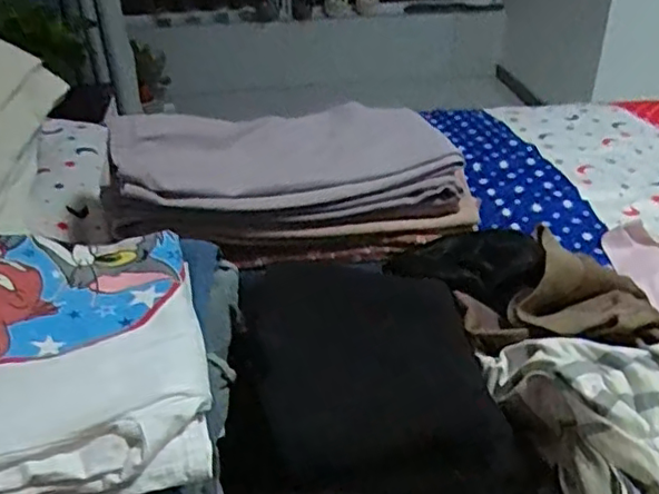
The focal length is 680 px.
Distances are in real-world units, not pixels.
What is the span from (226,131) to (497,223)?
17.05 inches

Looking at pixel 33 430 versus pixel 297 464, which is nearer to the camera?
pixel 33 430

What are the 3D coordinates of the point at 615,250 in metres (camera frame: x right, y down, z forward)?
(0.418, 0.006, 0.991)

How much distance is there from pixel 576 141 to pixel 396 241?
0.597 m

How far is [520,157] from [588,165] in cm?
12.4

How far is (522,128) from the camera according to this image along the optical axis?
1.367 m

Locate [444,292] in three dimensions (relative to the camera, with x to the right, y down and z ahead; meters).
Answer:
(0.132, 0.052, 0.773)

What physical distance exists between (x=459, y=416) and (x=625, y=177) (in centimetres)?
79.2

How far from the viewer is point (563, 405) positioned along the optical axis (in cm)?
63.4

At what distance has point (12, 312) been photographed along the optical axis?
62.1 centimetres

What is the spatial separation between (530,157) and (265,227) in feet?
1.970

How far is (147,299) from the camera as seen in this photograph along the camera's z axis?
0.656m

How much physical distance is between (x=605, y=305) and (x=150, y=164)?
583 mm

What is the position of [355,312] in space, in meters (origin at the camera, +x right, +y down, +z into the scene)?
(0.026, 0.065, 0.677)

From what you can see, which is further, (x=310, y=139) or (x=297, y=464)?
(x=310, y=139)

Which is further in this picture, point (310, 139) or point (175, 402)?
point (310, 139)

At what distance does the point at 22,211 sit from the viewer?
3.158 feet

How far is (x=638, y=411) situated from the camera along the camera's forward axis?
1.913 feet

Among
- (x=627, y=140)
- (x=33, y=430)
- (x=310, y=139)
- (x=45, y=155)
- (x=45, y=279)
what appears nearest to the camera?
(x=33, y=430)

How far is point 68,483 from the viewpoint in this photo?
1.652 feet

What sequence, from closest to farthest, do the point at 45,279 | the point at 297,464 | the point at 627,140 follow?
the point at 297,464
the point at 45,279
the point at 627,140

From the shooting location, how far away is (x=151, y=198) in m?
0.830

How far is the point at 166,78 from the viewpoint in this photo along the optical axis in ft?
9.249
